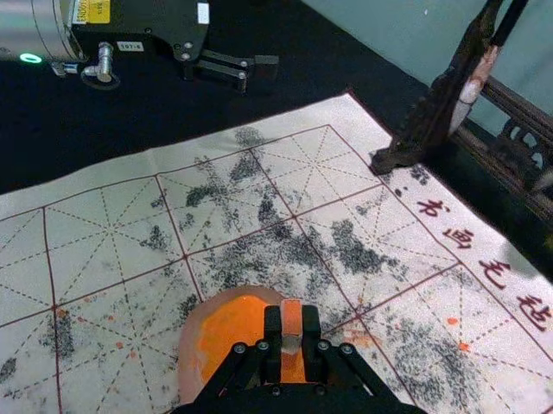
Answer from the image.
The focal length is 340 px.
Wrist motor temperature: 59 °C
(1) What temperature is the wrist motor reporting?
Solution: 59 °C
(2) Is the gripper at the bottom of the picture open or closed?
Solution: It looks closed, or nearly so, with its fingers close together around a small orange-ended piece.
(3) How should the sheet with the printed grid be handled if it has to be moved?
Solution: Clear away anything resting on it first, then lift it gently by its edges so it doesn't crease or tear.
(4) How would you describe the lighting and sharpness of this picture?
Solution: Fairly even light, slightly soft and grainy
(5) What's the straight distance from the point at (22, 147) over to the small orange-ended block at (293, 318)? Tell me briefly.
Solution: 345 millimetres or so.
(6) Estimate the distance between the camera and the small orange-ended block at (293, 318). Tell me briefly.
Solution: 149 millimetres or so.
